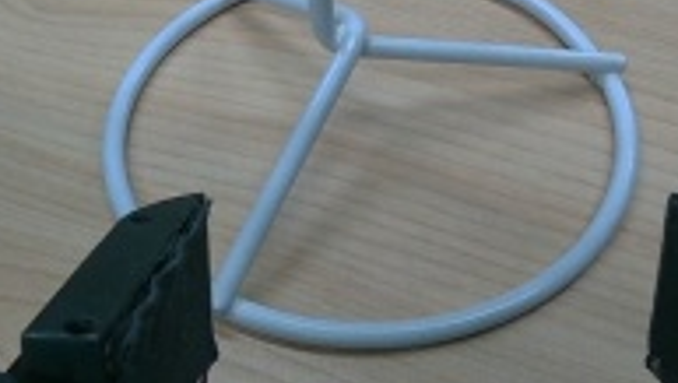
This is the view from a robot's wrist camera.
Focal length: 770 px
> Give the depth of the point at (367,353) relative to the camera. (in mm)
It's about 159 millimetres away.
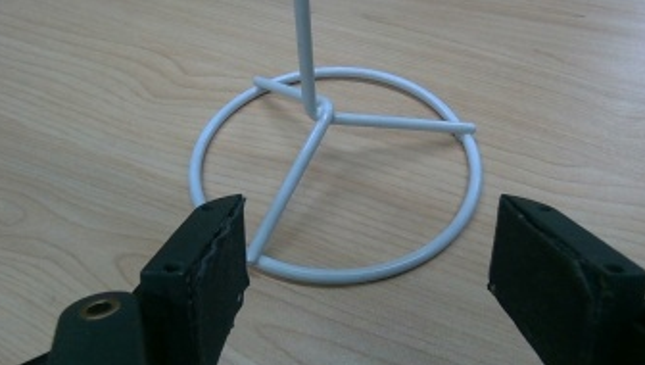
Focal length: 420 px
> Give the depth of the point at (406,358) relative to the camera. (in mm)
It's about 139 millimetres away.
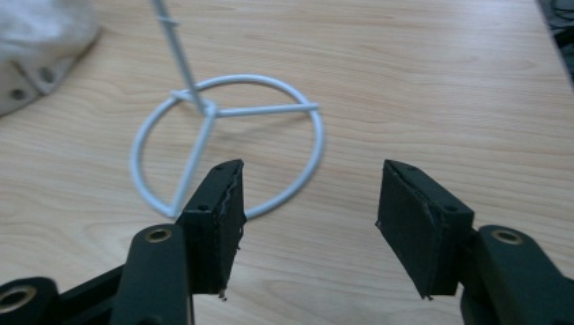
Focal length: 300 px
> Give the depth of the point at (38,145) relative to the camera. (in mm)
It's about 225 millimetres away.
